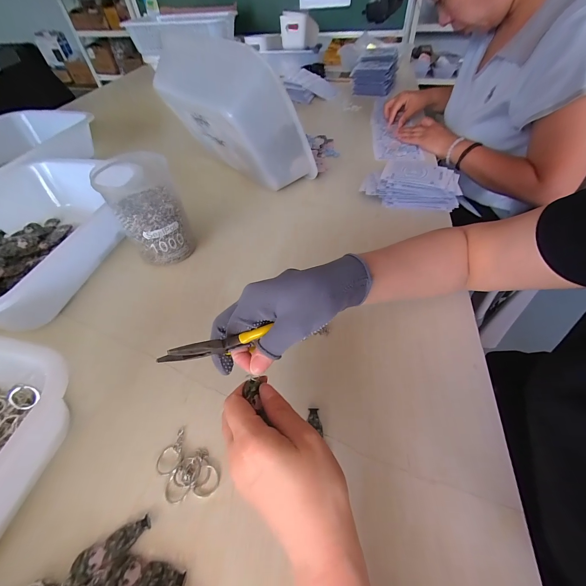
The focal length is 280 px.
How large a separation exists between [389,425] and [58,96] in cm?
149.4

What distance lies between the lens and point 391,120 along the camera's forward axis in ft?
2.49

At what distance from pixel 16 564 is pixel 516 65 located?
3.150ft

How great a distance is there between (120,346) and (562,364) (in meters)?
0.44

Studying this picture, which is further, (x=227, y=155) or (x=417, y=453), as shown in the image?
(x=227, y=155)

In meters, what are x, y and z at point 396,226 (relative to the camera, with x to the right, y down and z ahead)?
(0.186, -0.119, 0.495)

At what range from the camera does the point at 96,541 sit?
227 mm

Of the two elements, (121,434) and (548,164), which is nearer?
(121,434)

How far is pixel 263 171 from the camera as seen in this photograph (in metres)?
0.50

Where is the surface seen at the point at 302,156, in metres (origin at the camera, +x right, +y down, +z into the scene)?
(0.017, -0.252, 0.510)

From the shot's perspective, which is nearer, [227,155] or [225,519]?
[225,519]

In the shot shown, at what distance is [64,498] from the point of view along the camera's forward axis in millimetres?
249

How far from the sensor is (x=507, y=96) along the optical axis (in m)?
0.53

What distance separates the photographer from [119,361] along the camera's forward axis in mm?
323

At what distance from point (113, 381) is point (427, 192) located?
549 mm

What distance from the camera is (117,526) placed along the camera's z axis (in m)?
0.23

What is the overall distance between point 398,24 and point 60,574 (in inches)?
79.94

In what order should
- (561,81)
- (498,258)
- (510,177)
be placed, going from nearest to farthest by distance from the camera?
(498,258), (561,81), (510,177)

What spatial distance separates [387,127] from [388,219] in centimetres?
41.3

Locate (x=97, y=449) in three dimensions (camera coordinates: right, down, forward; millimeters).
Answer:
(-193, 155, 272)

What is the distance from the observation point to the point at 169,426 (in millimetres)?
282

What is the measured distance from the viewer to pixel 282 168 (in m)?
0.51

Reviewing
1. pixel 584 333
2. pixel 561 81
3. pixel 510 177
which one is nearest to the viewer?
pixel 584 333
